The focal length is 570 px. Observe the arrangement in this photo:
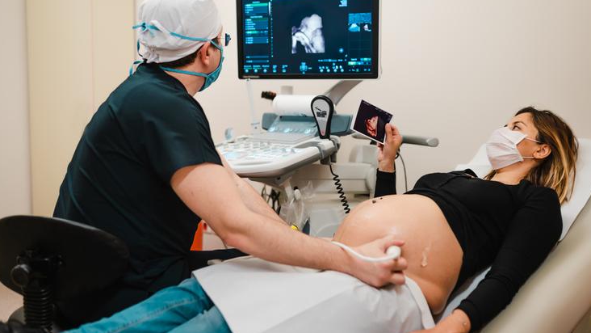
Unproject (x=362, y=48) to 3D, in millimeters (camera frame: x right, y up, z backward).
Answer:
(277, 486, -2356)

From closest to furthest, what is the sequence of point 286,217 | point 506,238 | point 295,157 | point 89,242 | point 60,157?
1. point 89,242
2. point 506,238
3. point 295,157
4. point 286,217
5. point 60,157

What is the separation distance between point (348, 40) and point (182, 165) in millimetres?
1359

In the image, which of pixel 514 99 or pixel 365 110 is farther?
pixel 514 99

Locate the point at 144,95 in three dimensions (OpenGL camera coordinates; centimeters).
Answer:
(-33, 16, -126)

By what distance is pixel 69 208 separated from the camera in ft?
4.30

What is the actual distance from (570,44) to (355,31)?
0.93 meters

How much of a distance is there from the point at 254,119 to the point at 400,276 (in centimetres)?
147

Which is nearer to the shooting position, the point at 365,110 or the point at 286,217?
the point at 365,110

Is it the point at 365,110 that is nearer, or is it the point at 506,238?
the point at 506,238

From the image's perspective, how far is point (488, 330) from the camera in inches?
50.3

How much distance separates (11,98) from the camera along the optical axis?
305cm

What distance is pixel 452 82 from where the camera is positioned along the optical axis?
8.75 feet

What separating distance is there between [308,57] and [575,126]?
119 centimetres

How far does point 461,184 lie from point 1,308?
2.19 metres

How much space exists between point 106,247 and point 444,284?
84 centimetres

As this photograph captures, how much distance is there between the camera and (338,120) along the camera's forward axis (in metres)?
2.40

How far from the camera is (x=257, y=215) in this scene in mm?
1218

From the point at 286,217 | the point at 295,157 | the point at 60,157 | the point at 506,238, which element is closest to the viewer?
the point at 506,238

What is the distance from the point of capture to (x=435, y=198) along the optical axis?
5.36ft

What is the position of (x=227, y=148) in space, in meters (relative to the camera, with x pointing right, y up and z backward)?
(-0.27, 0.07, -2.30)

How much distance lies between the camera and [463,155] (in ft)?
8.86

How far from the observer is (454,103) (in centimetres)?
268
